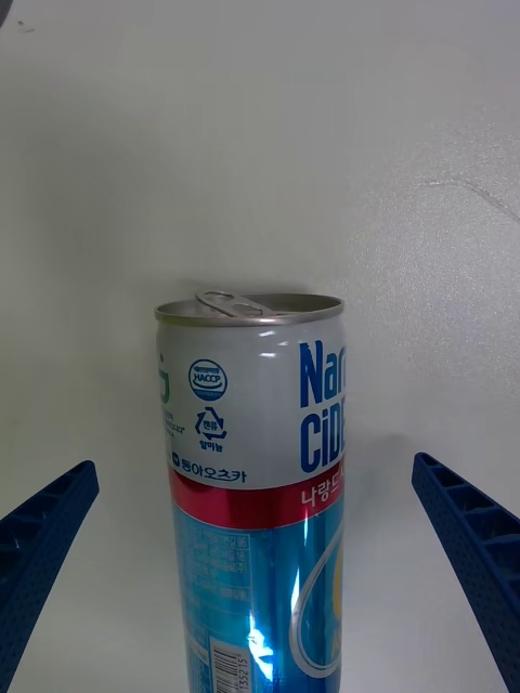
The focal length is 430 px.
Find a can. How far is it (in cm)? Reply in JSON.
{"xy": [254, 415], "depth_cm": 9.8}
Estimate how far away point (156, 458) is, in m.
0.162
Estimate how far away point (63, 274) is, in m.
0.150
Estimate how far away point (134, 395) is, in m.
0.157
